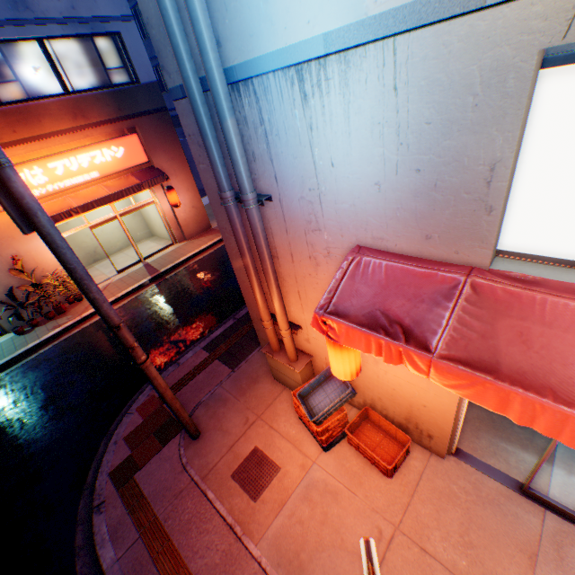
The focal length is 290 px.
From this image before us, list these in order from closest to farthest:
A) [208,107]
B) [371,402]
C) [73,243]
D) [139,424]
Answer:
[208,107] < [371,402] < [139,424] < [73,243]

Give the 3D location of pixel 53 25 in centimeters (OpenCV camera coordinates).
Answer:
(-775, -868, 952)

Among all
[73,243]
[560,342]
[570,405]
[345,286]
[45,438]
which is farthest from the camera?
[73,243]

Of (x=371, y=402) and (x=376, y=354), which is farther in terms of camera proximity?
(x=371, y=402)

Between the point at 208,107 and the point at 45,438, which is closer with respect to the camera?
the point at 208,107

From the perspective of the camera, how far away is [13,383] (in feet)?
29.2

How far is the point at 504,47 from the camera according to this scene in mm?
1856

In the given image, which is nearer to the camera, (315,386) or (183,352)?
(315,386)

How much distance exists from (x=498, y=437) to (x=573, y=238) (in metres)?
4.11

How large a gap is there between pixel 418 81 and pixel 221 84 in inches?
82.4

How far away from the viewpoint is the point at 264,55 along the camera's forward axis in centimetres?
298

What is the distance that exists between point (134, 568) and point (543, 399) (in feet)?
19.6

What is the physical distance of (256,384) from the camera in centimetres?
679

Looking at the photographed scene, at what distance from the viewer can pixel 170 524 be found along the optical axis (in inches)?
190

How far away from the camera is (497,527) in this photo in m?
4.00

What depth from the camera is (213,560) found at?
432cm

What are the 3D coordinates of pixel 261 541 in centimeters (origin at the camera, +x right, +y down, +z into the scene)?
(-39, 388, 439)

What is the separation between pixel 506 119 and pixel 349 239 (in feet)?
5.98

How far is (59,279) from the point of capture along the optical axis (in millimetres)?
10906

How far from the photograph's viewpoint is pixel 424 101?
2.29m

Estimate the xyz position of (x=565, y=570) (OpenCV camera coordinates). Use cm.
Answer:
(346, 351, 358)

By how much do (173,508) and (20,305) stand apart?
30.8 ft

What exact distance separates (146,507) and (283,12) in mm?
7302
